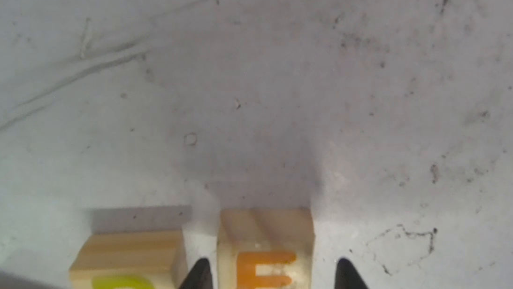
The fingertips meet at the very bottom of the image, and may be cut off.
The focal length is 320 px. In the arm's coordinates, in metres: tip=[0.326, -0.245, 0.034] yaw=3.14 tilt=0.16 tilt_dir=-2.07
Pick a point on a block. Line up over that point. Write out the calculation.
Block: at (264, 246)
Spot straight below the gripper: (277, 274)
Error right in the image ≈ -0.004 m
Error up in the image ≈ 0.011 m
Image right, in the arm's axes = (cos(yaw), sin(yaw)) = (cos(3.14), sin(3.14)) = (-1.000, 0.002)
Image up, in the arm's axes = (-sin(yaw), cos(yaw)) = (-0.002, -1.000)
Move = error right * image right + error up * image up = -0.004 * (-1.000, 0.002) + 0.011 * (-0.002, -1.000) = (0.004, -0.011) m
Target = tip + move = (0.326, -0.245) + (0.004, -0.011) = (0.330, -0.256) m
Distance to move = sqrt(0.004^2 + (-0.011)^2) = 0.012 m
Lined up already (within 0.02 m)? 0.012 < 0.02, so yes
